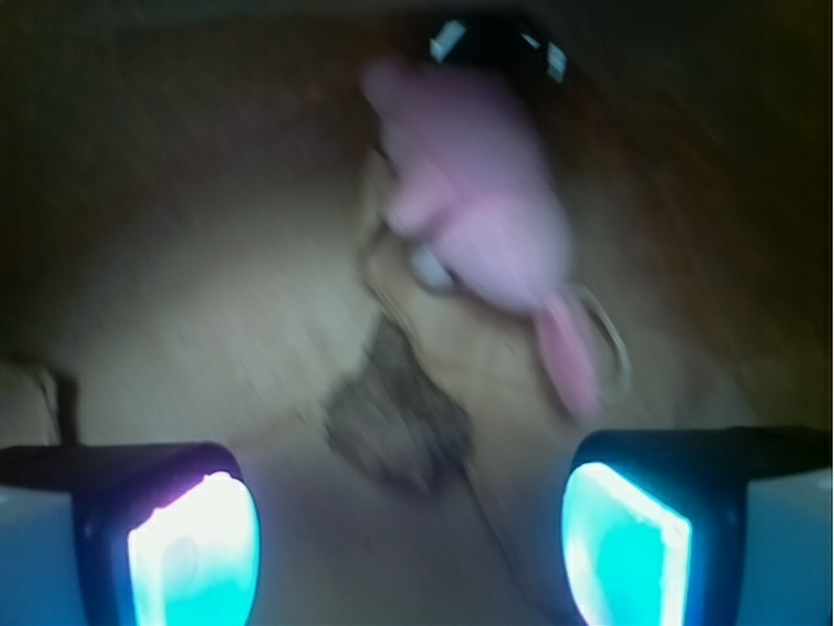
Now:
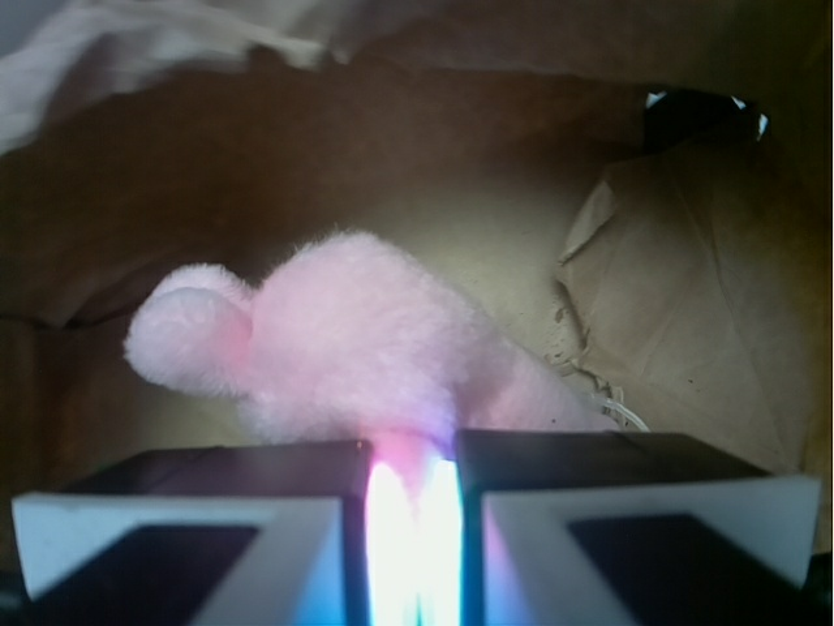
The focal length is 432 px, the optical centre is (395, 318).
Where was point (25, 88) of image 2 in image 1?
out of view
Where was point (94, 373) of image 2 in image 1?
out of view
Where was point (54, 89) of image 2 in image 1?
out of view
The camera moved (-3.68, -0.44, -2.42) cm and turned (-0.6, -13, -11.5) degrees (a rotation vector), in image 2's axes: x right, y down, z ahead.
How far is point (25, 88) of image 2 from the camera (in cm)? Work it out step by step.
Same point in image 1: out of view, so can't triangulate
Estimated depth ~ 6.0 cm
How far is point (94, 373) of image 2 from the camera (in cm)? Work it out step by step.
Same point in image 1: out of view, so can't triangulate
Estimated depth ~ 16.8 cm
